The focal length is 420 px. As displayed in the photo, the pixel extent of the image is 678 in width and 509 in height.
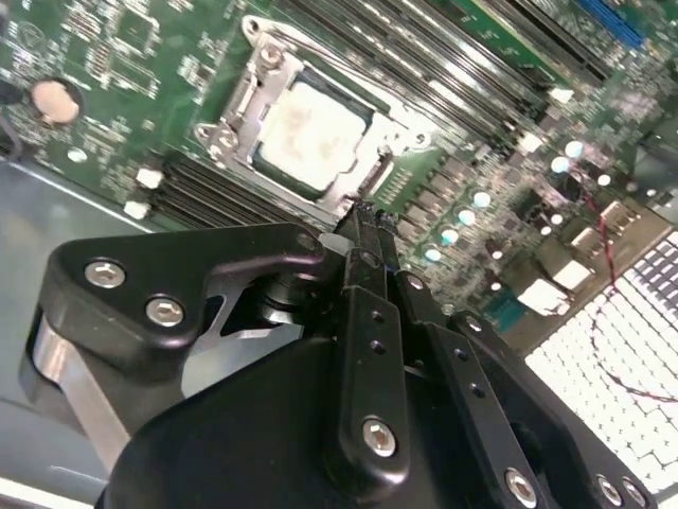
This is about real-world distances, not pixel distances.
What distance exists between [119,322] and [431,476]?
0.055 meters

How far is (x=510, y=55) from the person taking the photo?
0.186 m

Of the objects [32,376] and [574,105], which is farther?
[574,105]

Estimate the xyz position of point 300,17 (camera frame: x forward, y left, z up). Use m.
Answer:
(0.183, 0.016, 0.103)

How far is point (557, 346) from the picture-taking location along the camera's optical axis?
22.3cm

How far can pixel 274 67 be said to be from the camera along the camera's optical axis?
18.9 cm

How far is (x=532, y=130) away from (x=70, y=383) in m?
0.197

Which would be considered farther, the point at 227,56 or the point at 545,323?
the point at 545,323

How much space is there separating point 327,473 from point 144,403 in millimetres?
30

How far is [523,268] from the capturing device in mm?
235

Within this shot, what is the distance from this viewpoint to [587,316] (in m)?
0.215

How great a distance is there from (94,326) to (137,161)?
0.178 meters

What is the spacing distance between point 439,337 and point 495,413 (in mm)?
21

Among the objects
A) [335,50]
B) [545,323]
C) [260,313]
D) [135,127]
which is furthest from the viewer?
[545,323]

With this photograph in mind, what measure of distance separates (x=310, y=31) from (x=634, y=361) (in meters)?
0.204

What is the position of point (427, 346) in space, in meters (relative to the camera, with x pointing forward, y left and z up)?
(0.095, -0.021, -0.021)

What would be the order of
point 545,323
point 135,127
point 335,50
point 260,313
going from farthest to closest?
point 545,323 > point 135,127 > point 335,50 > point 260,313

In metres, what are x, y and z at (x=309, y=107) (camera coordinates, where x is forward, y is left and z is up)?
(0.196, 0.013, 0.068)

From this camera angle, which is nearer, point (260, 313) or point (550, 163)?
point (260, 313)

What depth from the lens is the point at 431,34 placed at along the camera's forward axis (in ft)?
0.606

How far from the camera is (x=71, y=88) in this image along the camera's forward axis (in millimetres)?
198

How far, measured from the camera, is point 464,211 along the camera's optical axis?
8.78 inches

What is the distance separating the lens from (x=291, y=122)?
200 mm
